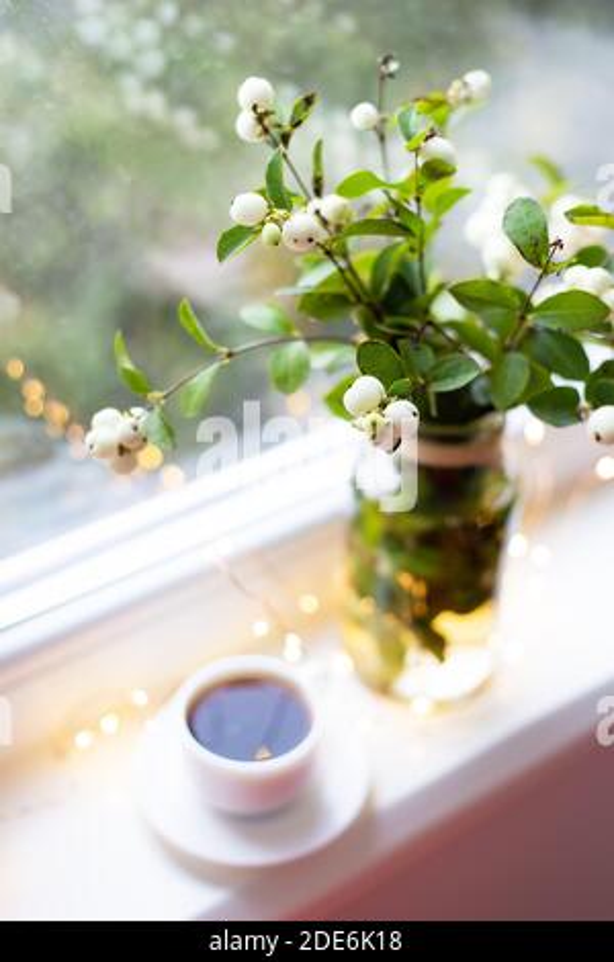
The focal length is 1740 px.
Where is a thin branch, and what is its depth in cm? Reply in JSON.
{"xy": [250, 348], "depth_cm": 80.2}
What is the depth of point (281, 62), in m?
0.928
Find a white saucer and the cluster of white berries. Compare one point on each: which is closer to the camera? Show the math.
White saucer: pixel (250, 832), depth ≈ 86.9 cm
Cluster of white berries: pixel (295, 222), depth ≈ 73.2 cm
Comparison: 73.2 < 86.9
Closer: cluster of white berries
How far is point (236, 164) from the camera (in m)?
0.931
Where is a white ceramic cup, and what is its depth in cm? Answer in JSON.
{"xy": [246, 774], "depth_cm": 84.2}
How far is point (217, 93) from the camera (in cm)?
91.0
